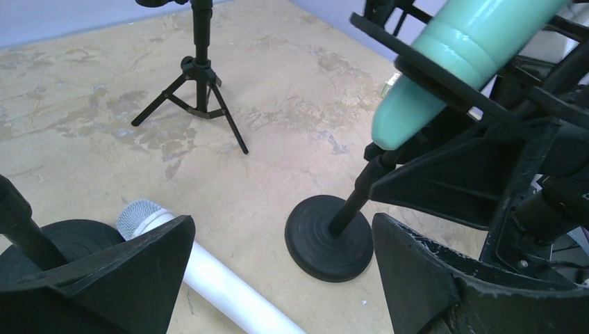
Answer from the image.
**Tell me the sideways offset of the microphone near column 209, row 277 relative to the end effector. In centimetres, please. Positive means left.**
7

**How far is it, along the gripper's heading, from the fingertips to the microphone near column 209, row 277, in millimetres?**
28

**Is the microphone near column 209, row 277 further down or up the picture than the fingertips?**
down

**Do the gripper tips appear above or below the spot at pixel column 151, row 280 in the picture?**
above

